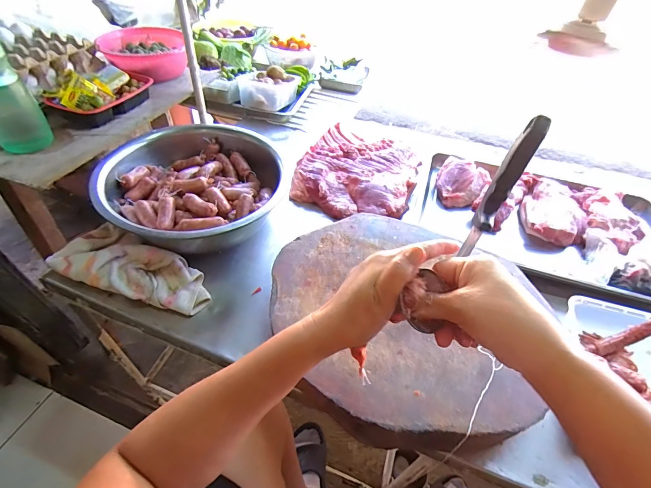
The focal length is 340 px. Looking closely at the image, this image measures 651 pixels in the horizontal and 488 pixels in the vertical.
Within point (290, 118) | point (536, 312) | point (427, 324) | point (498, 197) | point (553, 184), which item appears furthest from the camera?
point (290, 118)

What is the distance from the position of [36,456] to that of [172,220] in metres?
0.948

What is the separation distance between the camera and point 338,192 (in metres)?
0.834

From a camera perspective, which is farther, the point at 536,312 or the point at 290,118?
the point at 290,118

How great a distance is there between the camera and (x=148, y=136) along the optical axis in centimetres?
74.9

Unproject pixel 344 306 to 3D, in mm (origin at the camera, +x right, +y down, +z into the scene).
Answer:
(17, 55, 297)

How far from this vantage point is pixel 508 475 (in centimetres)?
47.1

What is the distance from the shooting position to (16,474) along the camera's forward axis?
0.968m

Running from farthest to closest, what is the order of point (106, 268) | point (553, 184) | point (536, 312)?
point (553, 184)
point (106, 268)
point (536, 312)

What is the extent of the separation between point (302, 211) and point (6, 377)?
1109 mm

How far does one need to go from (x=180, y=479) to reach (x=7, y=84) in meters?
0.742

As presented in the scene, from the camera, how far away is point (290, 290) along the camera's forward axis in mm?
546

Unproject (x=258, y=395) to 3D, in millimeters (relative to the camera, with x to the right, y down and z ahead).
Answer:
(-61, 136, 304)

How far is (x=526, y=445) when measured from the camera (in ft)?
1.652

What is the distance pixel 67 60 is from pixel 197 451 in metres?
0.897

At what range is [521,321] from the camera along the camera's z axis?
0.249 metres

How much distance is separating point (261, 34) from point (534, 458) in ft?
5.077

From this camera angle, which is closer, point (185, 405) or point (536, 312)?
point (536, 312)

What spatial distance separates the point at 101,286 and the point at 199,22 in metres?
1.302

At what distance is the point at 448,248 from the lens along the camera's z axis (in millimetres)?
325

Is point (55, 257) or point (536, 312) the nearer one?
point (536, 312)

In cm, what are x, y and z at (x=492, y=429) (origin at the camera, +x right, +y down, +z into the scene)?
(21.0, 23.3, 42.5)

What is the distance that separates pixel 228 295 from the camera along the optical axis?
638 millimetres
